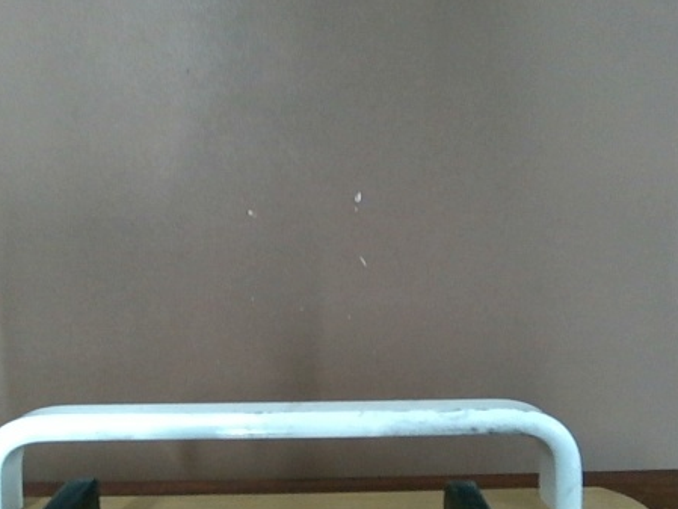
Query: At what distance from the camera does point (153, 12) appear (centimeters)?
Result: Around 29.1 centimeters
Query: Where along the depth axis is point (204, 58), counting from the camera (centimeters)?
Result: Around 29.3 centimeters
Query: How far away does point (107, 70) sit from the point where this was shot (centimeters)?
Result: Around 29.1 centimeters
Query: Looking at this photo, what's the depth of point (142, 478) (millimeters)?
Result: Around 305 millimeters
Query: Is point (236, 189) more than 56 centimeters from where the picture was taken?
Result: Nope
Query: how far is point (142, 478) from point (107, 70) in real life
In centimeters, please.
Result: Around 21.3 centimeters
